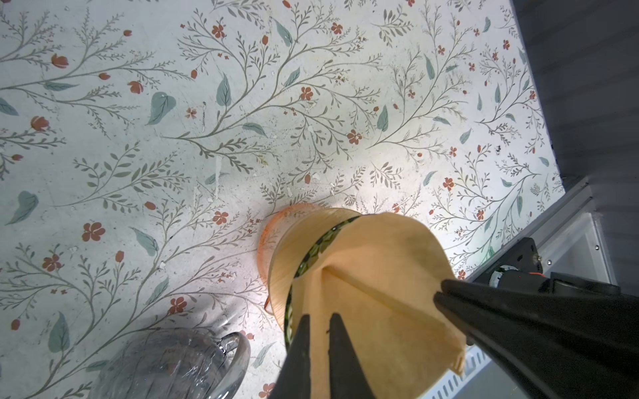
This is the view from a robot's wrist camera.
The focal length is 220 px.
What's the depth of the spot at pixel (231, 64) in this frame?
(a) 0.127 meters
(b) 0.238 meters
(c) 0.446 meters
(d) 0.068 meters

(b)

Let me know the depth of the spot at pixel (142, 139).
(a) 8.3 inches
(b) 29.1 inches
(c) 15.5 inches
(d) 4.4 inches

(a)

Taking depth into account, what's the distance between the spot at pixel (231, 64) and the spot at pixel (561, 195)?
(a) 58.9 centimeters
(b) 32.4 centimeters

(a)

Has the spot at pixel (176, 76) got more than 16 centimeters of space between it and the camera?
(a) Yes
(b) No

(a)

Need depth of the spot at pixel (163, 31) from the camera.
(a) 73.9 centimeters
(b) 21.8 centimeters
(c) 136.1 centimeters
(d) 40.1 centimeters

(b)

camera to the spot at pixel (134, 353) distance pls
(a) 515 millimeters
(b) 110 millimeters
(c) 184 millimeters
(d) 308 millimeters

(c)

